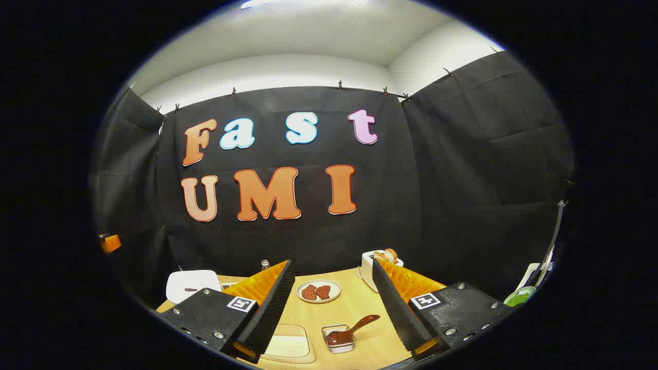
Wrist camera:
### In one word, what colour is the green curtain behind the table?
Black

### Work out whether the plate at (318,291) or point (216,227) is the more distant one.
point (216,227)

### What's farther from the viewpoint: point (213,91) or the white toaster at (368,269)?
point (213,91)

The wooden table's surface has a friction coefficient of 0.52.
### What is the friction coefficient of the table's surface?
The friction coefficient of the table's surface is 0.52.

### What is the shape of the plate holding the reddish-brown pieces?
The plate is round.

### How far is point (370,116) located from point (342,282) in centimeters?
111.7

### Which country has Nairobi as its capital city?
Kenya

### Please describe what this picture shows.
A fisheye view shows two black and orange gripper fingers over a wooden table holding food and kitchen items, with large letters reading "Fast UMI" on a black curtain behind it.

